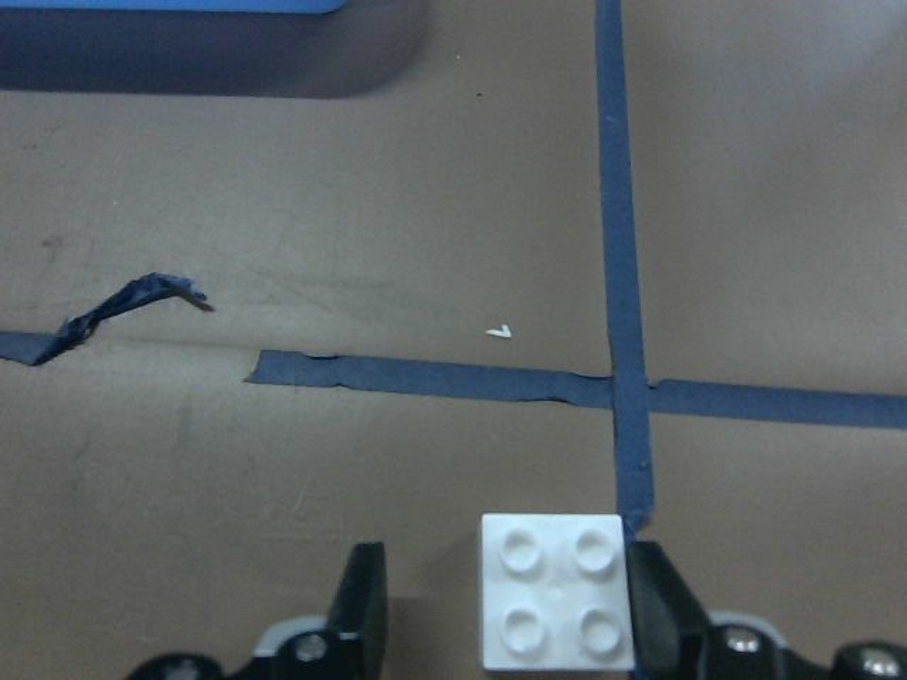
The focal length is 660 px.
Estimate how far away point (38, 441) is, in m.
0.173
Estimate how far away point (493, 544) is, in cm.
14.9
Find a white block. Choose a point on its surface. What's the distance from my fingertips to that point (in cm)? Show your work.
Where the fingertips would meet: at (504, 577), depth ≈ 16.0 cm
White block: at (556, 602), depth ≈ 14.2 cm
Ahead = object depth − fingertip depth = 14.2 − 16.0 = -1.8 cm
Right of the fingertips ≈ 1.0 cm
Down from the fingertips ≈ -0.1 cm
Straight-line distance = √(ahead² + right² + down²) = √((-1.8)² + 1.0² + (-0.1)²) = 2.1 cm
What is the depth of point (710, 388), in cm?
18.6
